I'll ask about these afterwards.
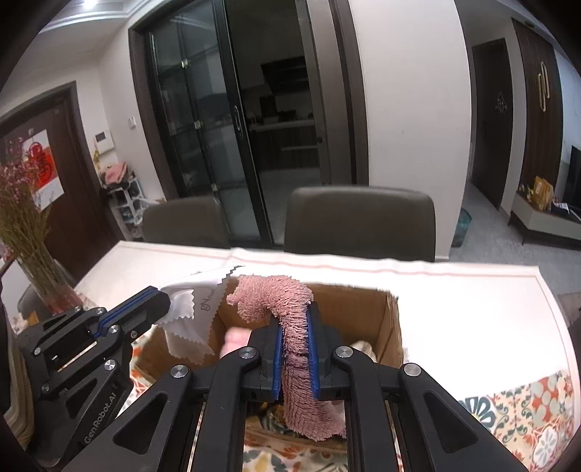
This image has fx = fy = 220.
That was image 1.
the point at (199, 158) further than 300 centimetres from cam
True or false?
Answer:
False.
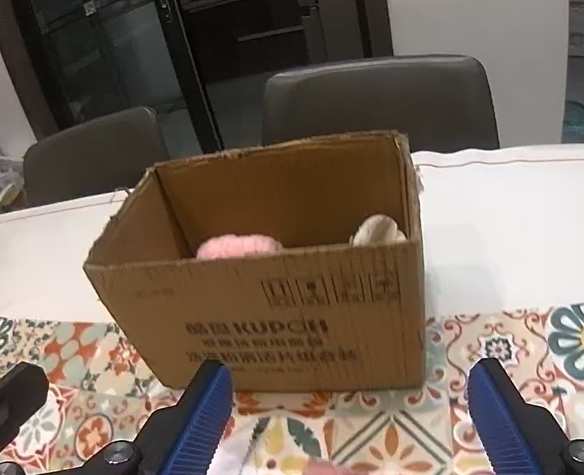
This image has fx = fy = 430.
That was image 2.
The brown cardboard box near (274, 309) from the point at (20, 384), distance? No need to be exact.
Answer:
Approx. 17 centimetres.
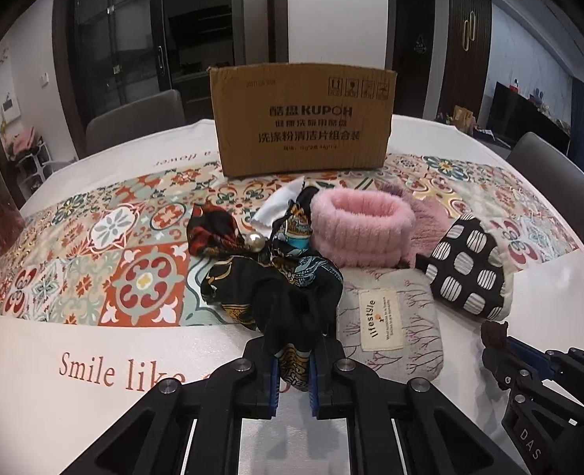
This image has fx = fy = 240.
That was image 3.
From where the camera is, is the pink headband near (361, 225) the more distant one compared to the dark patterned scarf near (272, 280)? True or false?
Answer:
True.
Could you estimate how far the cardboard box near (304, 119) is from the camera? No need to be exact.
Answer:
Approx. 27 centimetres.
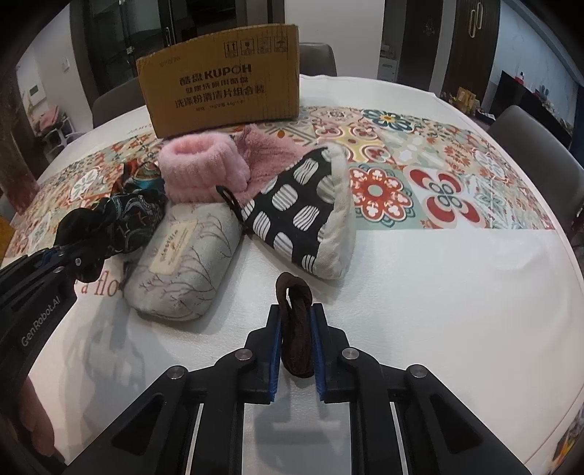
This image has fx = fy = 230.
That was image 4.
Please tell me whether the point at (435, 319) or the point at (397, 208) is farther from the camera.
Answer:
The point at (397, 208).
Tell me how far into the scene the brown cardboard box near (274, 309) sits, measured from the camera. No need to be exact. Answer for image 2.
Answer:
Approx. 27 centimetres.
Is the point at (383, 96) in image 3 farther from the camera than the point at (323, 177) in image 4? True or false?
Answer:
True.
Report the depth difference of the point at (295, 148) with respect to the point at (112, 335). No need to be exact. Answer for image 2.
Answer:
Approx. -9 centimetres.
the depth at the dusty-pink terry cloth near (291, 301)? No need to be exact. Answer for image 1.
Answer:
Approx. 11 centimetres.
